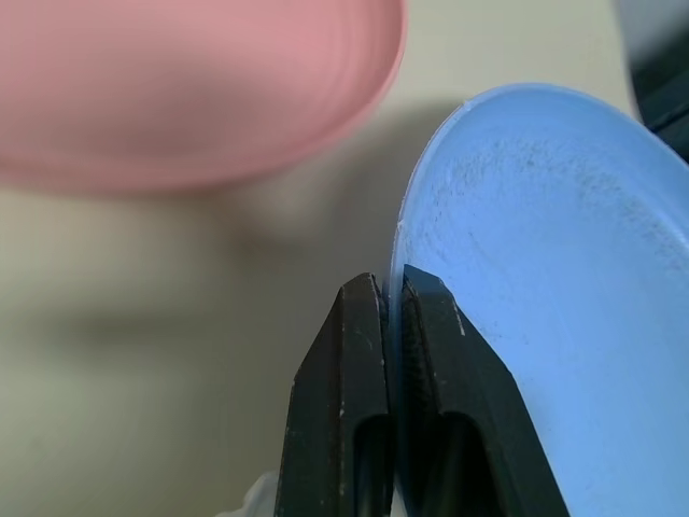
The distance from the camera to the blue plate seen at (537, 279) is 14.5 centimetres.
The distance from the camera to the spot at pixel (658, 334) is 17.0 centimetres.
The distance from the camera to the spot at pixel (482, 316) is 12.6 centimetres.
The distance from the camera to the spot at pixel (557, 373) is 13.3 centimetres.
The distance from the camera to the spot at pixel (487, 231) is 13.7 centimetres.
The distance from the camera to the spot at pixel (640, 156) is 18.0 centimetres.
